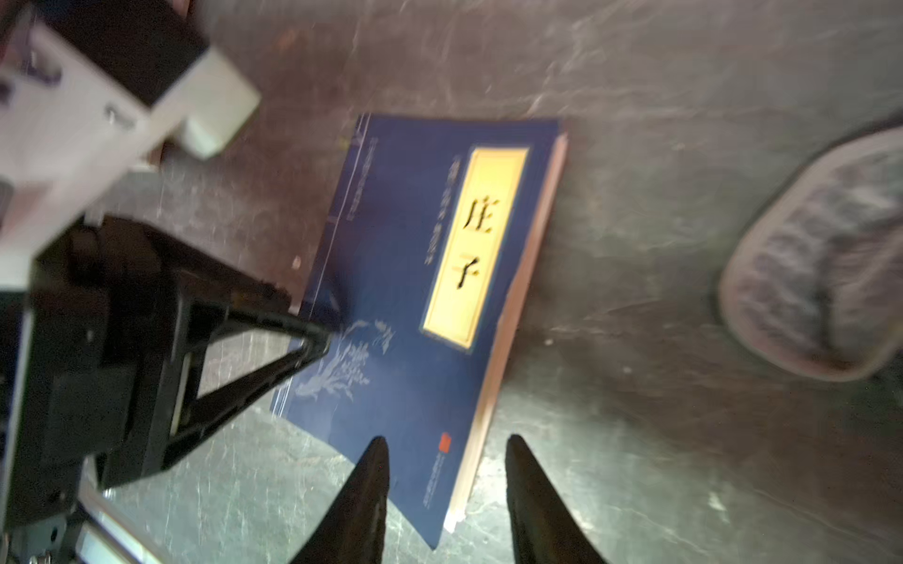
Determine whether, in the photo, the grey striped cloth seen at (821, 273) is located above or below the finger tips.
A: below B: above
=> B
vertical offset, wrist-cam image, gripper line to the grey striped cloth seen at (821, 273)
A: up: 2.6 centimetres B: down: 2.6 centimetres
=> A
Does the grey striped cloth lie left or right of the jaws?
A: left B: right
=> B
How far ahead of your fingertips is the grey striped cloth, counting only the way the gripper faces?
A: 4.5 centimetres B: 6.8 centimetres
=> B
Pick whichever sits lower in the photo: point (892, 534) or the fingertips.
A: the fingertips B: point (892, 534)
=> B
